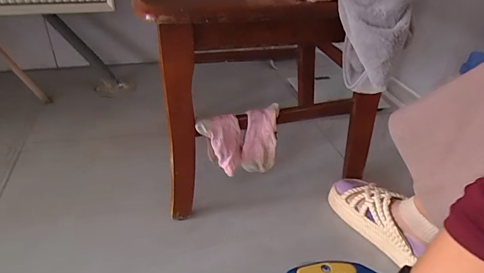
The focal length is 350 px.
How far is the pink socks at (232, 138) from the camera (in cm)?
64.8
